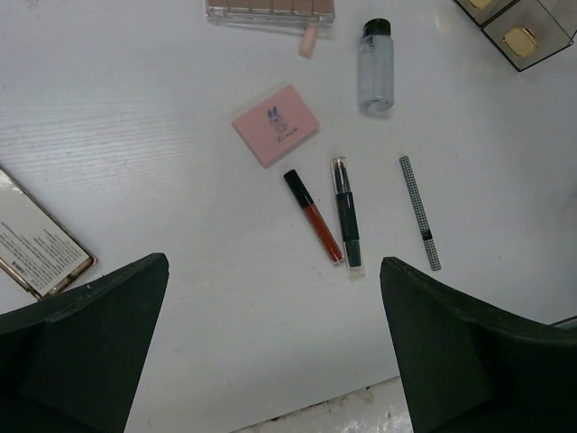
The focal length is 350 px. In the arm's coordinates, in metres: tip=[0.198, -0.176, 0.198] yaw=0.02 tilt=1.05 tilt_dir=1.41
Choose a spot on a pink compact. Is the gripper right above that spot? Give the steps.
Pink compact: at (281, 121)
Where the gripper would land: (217, 267)
Error right in the picture ≈ 0.056 m
Error up in the picture ≈ 0.142 m
Picture right, in the arm's axes = (cos(yaw), sin(yaw)) = (cos(0.02), sin(0.02)) = (1.000, 0.020)
Picture up, in the arm's axes = (-sin(yaw), cos(yaw)) = (-0.020, 1.000)
Move = error right × picture right + error up × picture up = 0.056 × (1.000, 0.020) + 0.142 × (-0.020, 1.000) = (0.053, 0.143) m
Target = tip + move = (0.198, -0.176) + (0.053, 0.143) = (0.251, -0.033) m
Distance to move = √(0.053² + 0.143²) = 0.153 m
Lined up (within 0.02 m)? 0.153 ≥ 0.02, so no
